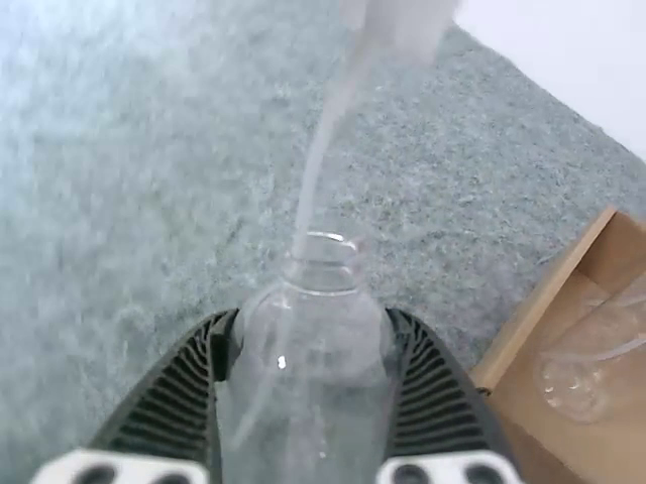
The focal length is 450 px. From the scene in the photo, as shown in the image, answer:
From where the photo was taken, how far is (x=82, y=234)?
0.249 m

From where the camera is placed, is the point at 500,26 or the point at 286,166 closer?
the point at 286,166

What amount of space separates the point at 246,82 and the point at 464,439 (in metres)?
0.326

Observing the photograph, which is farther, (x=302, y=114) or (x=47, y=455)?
(x=302, y=114)

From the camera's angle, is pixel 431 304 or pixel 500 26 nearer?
pixel 431 304

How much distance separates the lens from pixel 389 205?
303 millimetres

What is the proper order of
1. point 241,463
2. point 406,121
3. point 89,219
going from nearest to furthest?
point 241,463
point 89,219
point 406,121

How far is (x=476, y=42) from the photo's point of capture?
17.57 inches

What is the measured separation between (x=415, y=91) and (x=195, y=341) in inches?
13.07

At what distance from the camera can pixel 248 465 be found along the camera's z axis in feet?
0.604

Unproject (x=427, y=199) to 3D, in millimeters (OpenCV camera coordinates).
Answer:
(66, -31, 316)

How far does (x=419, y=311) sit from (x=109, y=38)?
1.028ft

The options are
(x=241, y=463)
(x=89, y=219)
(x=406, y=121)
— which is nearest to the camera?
(x=241, y=463)

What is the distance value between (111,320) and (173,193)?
3.41 inches

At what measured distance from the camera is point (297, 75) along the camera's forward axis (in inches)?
14.50

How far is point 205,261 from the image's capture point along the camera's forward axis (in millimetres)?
249

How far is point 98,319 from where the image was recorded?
8.73 inches

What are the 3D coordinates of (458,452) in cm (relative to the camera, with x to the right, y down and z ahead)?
(2.2, 3.6, 7.9)

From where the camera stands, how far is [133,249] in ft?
0.811

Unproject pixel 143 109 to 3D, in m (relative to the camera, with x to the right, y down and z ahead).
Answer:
(-0.130, -0.092, 0.315)

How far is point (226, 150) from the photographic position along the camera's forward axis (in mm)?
306

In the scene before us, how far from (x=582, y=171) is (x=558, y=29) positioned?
132 mm

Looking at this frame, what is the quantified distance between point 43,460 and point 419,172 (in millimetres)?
271
